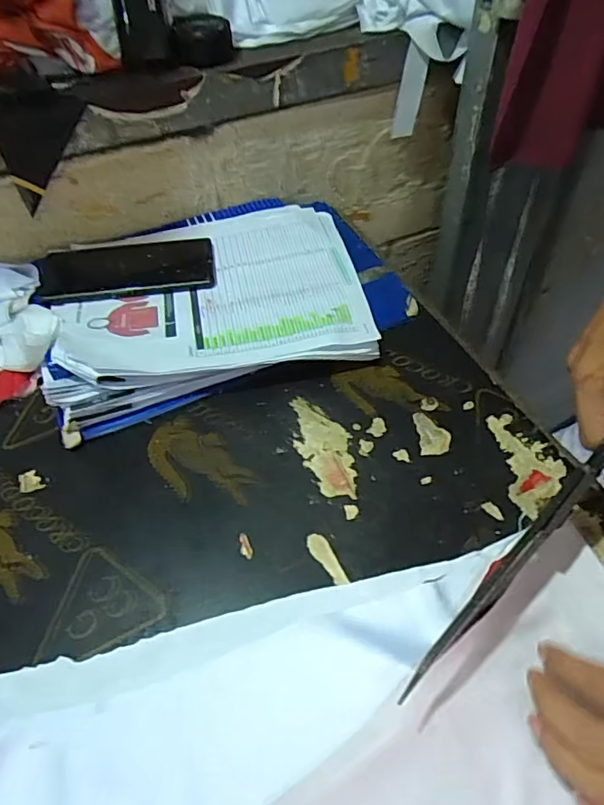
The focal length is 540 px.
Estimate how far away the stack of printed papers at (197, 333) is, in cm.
53.7
